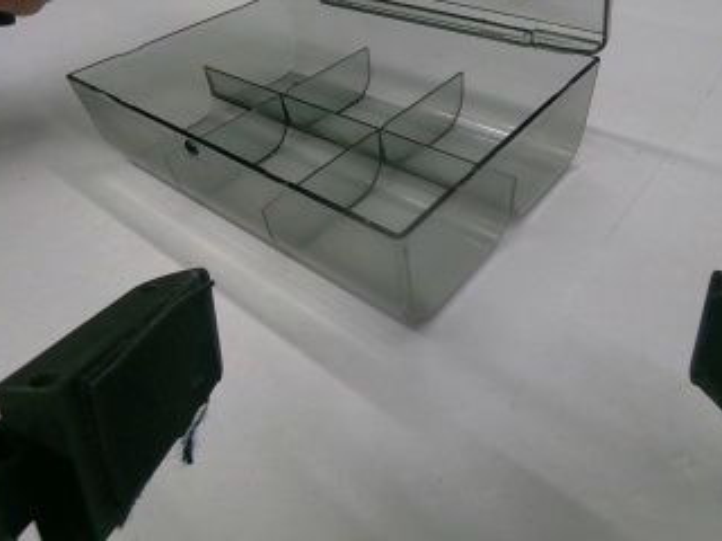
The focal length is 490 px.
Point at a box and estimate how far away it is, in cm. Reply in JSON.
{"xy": [400, 145], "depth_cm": 18.9}
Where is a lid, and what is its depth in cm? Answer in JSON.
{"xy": [529, 28], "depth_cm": 19.6}
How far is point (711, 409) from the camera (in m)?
0.13
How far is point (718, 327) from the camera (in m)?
0.08
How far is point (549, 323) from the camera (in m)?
0.16
